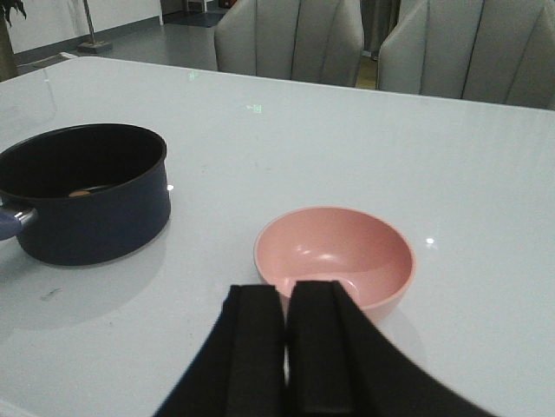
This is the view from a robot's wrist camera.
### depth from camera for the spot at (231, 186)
Roughly 21.9 inches

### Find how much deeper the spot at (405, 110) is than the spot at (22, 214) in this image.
Roughly 15.7 inches

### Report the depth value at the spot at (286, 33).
Roughly 52.6 inches

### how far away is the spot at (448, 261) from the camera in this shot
Roughly 17.0 inches

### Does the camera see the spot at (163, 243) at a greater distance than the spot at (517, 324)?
Yes

